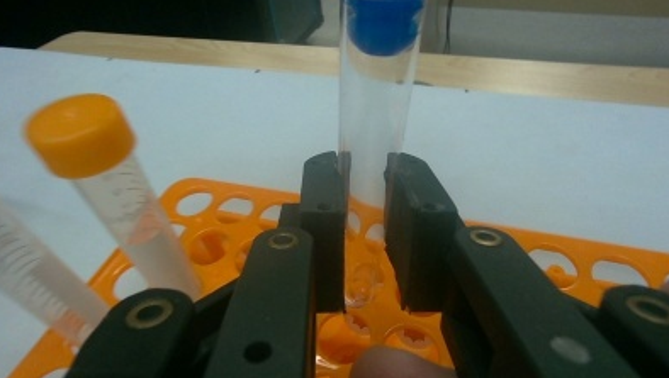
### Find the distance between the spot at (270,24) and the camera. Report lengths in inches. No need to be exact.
59 inches, roughly.

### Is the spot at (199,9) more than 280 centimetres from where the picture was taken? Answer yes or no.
No.

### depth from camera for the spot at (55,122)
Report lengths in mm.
The spot at (55,122) sits about 85 millimetres away.

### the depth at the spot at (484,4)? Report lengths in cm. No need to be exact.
Roughly 134 centimetres from the viewpoint.

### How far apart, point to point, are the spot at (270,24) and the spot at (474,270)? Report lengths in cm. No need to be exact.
Roughly 162 centimetres in a straight line.

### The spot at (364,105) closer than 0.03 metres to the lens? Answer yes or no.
No.

